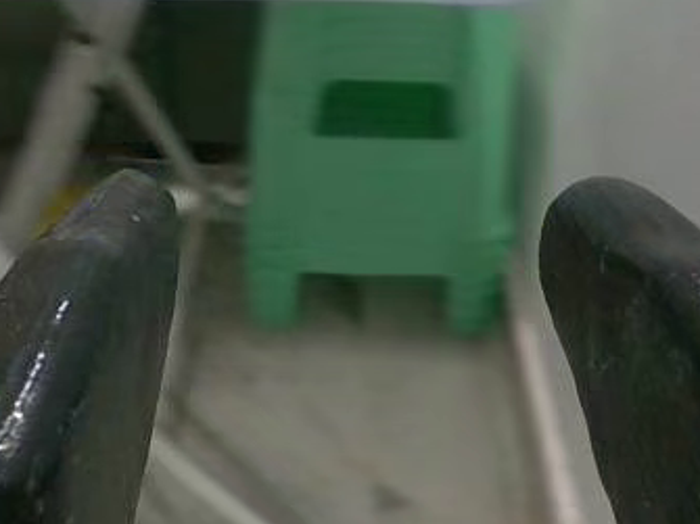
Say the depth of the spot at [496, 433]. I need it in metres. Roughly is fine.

around 1.02 m

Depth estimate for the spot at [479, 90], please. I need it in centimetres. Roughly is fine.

around 93 cm

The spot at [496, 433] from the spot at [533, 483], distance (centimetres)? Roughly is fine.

around 7 cm

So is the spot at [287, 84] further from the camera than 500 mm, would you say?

yes

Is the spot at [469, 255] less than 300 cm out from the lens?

yes

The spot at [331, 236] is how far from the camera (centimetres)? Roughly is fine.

around 104 cm

